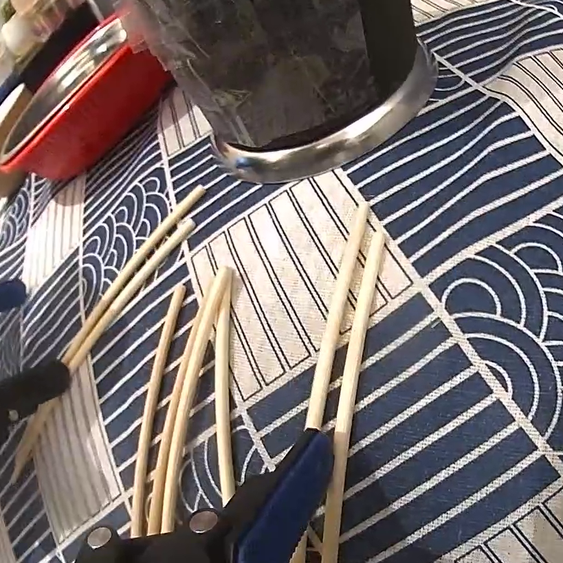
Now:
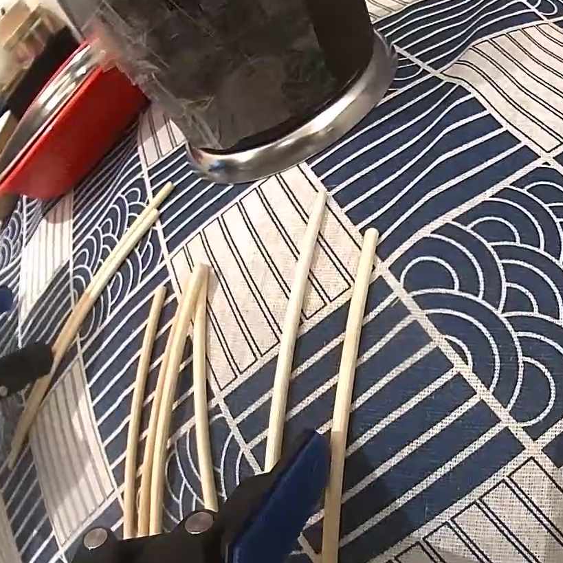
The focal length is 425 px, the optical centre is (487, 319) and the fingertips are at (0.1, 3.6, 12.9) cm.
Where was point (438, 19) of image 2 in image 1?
[480, 30]
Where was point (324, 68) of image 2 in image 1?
[366, 72]
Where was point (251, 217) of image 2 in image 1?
[282, 220]
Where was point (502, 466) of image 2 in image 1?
[537, 493]
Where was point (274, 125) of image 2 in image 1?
[310, 127]
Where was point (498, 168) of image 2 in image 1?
[541, 192]
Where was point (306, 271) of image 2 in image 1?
[346, 287]
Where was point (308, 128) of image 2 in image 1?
[345, 133]
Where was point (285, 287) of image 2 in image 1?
[317, 298]
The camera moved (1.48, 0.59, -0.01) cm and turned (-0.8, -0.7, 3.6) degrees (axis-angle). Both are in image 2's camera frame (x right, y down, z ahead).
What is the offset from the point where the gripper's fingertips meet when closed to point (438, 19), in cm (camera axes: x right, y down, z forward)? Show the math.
Same point in image 1: (480, 30)
Lens distortion: too large to triangulate
Depth by eye ≈ 18.8 cm
Right of the camera ≈ -2.6 cm
Down from the camera ≈ -16.3 cm
Offset = (right, down, depth) - fingertips = (-2.6, -16.3, 18.8) - (0.1, 3.6, 12.9) = (-2.7, -19.9, 5.9) cm
Between the fingers? no
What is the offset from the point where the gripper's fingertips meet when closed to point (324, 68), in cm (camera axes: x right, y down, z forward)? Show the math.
Same point in image 1: (366, 72)
Lens distortion: too large to triangulate
Depth by eye ≈ 13.6 cm
Right of the camera ≈ -6.4 cm
Down from the camera ≈ -9.8 cm
Offset = (right, down, depth) - fingertips = (-6.4, -9.8, 13.6) - (0.1, 3.6, 12.9) = (-6.5, -13.4, 0.7) cm
Between the fingers? no
